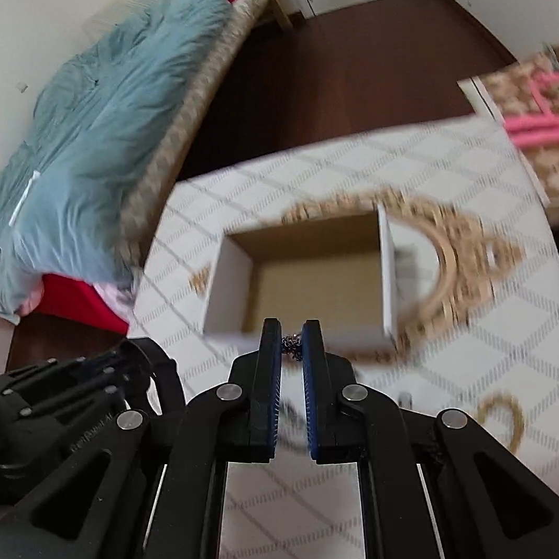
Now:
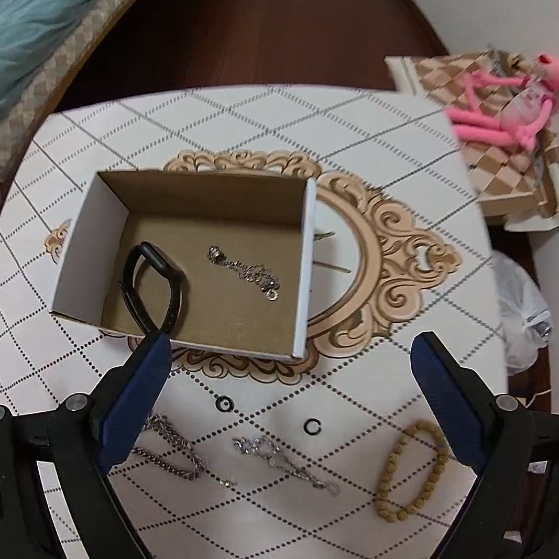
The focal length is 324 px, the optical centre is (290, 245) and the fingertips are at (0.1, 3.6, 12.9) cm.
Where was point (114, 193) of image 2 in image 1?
[241, 247]
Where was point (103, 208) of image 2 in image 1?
[233, 259]
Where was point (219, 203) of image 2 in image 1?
[324, 240]
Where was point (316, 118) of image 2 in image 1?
[395, 156]
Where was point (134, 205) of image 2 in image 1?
[257, 256]
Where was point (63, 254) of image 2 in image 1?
[208, 290]
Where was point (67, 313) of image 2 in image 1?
[215, 336]
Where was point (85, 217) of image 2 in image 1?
[222, 262]
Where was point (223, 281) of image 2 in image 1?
[332, 300]
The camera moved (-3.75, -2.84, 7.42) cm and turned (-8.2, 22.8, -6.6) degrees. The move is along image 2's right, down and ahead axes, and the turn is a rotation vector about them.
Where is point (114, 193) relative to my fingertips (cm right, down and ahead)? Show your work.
In image 1: (241, 247)
Lens distortion: too large to triangulate
Estimated depth: about 25.2 cm
Right of the camera: about -15.5 cm
Down from the camera: about -4.6 cm
From the fingertips = (right, down, depth) - fingertips = (-15.5, -4.6, 25.2) - (0.1, 3.6, 12.9) = (-15.6, -8.2, 12.3) cm
Is that point where the fingertips would close? no
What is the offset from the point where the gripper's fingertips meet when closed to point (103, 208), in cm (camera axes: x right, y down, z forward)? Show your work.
In image 1: (233, 259)
Lens distortion: too large to triangulate
Estimated depth: about 23.8 cm
Right of the camera: about -15.7 cm
Down from the camera: about -3.2 cm
From the fingertips = (right, down, depth) - fingertips = (-15.7, -3.2, 23.8) - (0.1, 3.6, 12.9) = (-15.8, -6.8, 10.9) cm
Is that point where the fingertips would close? no
